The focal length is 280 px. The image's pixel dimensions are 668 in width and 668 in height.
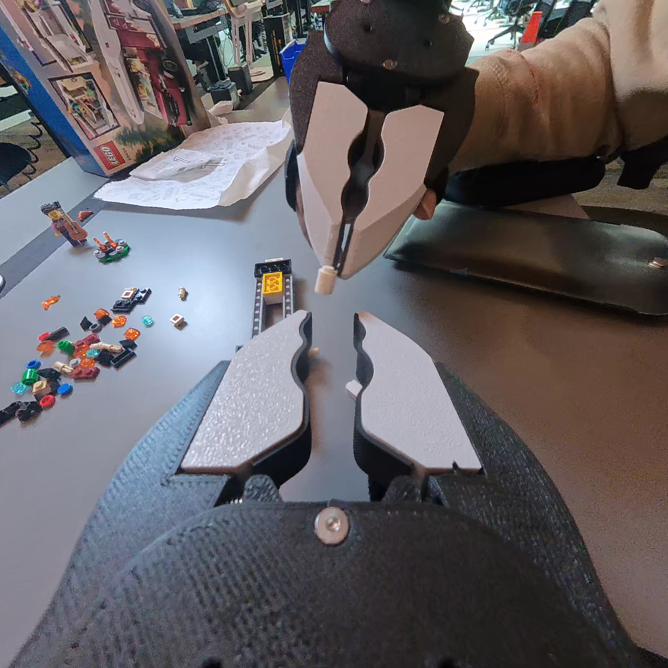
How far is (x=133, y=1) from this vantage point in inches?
15.09

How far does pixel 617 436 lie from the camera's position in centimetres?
15.3

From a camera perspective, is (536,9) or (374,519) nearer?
(374,519)

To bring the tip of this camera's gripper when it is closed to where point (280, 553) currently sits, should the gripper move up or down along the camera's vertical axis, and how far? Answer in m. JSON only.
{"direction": "down", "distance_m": 0.045}

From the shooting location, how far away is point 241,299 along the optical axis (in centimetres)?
24.4

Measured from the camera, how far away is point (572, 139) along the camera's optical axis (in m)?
0.262

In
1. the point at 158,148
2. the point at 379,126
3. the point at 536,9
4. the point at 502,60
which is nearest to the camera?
the point at 379,126

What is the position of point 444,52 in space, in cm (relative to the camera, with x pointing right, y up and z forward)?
(5.4, 13.8, 13.7)

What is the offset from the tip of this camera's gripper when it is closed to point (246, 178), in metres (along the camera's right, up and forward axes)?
(-0.111, 0.189, 0.211)

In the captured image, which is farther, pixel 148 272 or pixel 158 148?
pixel 158 148

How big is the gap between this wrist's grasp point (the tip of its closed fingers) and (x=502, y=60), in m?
0.259

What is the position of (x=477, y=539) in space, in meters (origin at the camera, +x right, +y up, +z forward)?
(0.025, -0.035, 0.048)

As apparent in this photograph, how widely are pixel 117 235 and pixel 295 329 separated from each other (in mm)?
336

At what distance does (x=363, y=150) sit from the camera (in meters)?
0.144

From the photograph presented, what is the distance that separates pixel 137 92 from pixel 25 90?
0.130m

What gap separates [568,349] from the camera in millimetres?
188

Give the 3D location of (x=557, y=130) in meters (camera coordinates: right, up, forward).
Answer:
(0.203, 0.184, 0.254)

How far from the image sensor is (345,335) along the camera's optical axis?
0.210m

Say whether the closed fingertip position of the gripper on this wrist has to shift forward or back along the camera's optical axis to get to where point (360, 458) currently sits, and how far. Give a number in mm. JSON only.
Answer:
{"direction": "back", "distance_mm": 69}

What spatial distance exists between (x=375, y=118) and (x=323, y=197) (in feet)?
0.233

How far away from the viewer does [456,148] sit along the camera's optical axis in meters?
0.132

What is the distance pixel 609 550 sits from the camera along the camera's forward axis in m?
0.125

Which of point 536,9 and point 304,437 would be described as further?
point 536,9

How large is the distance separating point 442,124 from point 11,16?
0.507 meters

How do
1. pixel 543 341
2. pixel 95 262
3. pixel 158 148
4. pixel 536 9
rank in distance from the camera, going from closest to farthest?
pixel 543 341
pixel 95 262
pixel 158 148
pixel 536 9

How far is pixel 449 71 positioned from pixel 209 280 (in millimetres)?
227

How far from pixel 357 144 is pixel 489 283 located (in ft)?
0.520
